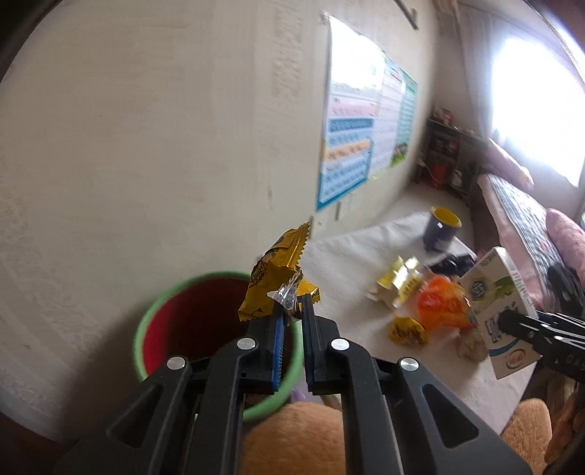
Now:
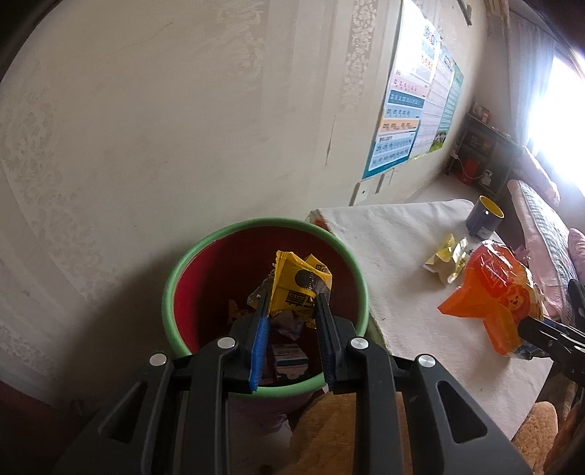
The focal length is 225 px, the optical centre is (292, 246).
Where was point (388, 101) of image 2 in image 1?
[330, 130]
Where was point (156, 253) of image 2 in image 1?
[127, 309]
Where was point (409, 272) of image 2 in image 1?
[352, 304]
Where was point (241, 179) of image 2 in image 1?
[188, 238]
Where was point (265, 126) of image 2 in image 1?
[200, 189]
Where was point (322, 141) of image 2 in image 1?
[261, 188]
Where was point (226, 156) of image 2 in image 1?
[170, 222]
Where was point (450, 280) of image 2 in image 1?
[395, 304]
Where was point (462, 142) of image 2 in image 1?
[427, 148]
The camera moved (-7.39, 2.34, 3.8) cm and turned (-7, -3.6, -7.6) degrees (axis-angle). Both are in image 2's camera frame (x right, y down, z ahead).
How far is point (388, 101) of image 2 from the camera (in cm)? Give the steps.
Same point in image 1: (330, 130)
Lens distortion: too large to triangulate
Depth by eye ~ 46.1 cm
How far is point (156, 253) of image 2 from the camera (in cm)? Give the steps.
Same point in image 1: (127, 309)
Lens distortion: too large to triangulate
Depth by eye ~ 29.1 cm
